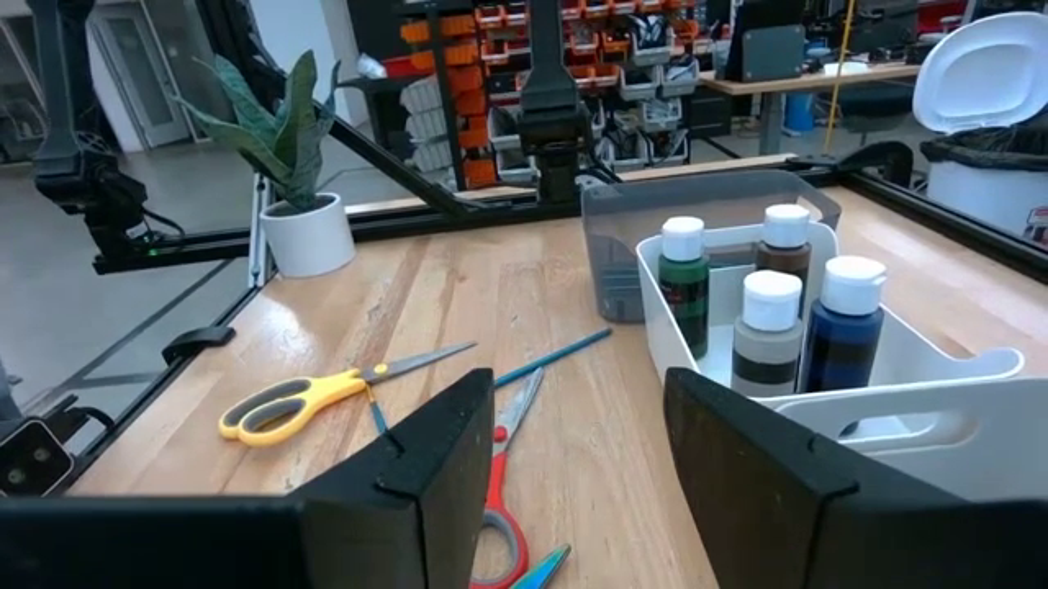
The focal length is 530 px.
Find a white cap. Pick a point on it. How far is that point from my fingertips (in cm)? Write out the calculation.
Where the fingertips would meet: at (572, 386), depth: about 10.9 cm
White cap: at (773, 287), depth: about 26.4 cm
Forward = object depth - fingertip depth = 26.4 - 10.9 = 15.5 cm
Right of the fingertips: about 11.6 cm
Down from the fingertips: about -2.3 cm
Total distance = sqrt(forward^2 + right^2 + down^2) = sqrt(15.5^2 + 11.6^2 + (-2.3)^2) = 19.5 cm
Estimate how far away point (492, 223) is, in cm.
70.2
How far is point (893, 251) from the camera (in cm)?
50.2
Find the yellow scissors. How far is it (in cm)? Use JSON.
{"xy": [285, 406], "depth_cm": 38.6}
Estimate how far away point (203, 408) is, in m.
0.40
